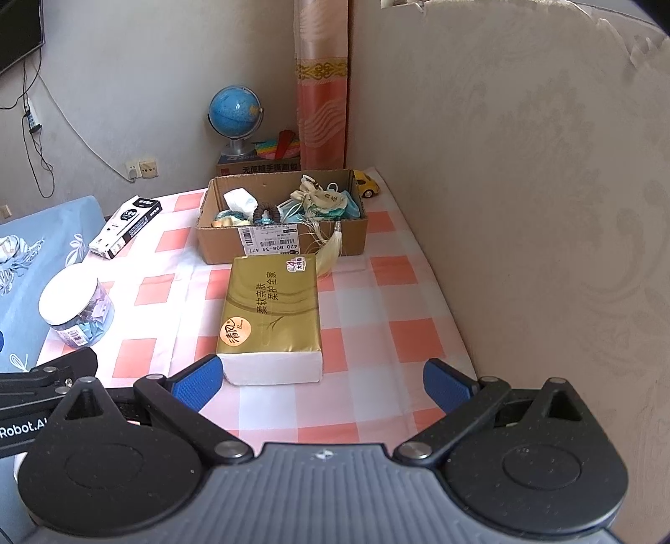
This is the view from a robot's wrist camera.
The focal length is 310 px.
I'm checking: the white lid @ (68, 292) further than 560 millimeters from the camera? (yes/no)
No.
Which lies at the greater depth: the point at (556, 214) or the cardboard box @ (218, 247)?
The cardboard box @ (218, 247).
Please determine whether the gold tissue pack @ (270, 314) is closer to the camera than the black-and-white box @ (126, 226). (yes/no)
Yes.
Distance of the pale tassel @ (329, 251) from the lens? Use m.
~0.39 meters.
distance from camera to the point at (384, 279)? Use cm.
~40 centimeters.
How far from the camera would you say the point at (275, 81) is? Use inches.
~42 inches.
